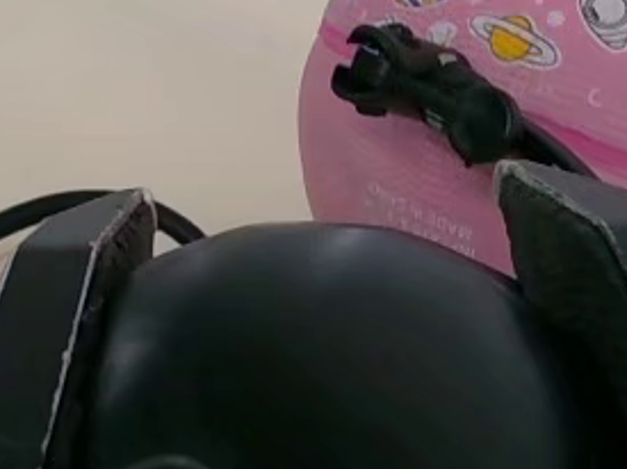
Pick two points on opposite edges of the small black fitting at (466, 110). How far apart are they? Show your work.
Actual size ≈ 5.3 cm
Opposite edges: (354, 56), (590, 171)
Size in pixels = sqrt((590 - 354)^2 + (171 - 56)^2) = 263 px
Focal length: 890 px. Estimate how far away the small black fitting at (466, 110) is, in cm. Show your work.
Depth = focal length * actual size / size in pixels = 890 * 5.3 / 263 = 17.9 cm
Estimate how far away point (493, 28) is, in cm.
20.2
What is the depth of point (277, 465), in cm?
6.2
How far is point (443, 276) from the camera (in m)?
0.075
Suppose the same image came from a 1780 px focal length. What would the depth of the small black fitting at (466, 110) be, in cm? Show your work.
Depth = focal length * actual size / size in pixels = 1780 * 5.3 / 263 = 35.9 cm
